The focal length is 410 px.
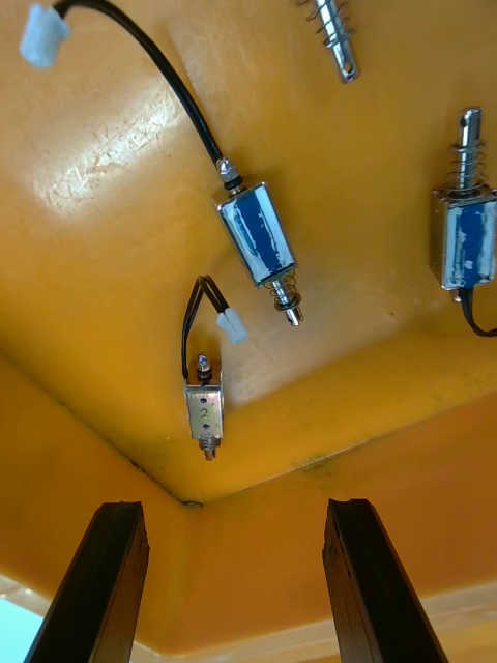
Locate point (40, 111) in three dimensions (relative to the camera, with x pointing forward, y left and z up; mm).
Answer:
(118, 58, 62)

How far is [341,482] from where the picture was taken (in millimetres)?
187

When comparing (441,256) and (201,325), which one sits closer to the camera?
(441,256)

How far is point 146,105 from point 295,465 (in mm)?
169

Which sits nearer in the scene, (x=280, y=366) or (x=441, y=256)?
(x=441, y=256)

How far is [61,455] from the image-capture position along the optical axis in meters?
0.17

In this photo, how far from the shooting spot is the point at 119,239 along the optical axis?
0.14m

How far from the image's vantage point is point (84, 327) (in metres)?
0.16

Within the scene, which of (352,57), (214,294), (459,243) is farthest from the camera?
(214,294)

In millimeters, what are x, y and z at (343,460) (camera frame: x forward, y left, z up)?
(193, -50, -66)

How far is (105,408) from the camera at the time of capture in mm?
183

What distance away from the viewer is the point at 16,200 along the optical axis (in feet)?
0.43

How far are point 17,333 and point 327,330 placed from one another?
0.403ft

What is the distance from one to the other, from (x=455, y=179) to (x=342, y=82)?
4.4 cm

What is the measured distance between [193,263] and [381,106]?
75 mm

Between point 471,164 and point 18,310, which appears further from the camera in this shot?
point 18,310

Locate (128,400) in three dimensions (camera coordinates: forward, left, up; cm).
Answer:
(18.0, 4.9, -3.5)

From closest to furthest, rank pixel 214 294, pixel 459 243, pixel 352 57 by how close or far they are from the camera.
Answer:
pixel 352 57
pixel 459 243
pixel 214 294

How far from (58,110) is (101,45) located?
0.073 feet

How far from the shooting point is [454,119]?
0.12 metres

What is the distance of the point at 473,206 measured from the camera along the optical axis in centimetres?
11.7

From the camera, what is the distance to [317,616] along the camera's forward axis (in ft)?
0.50

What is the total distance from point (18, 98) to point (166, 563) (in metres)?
0.20
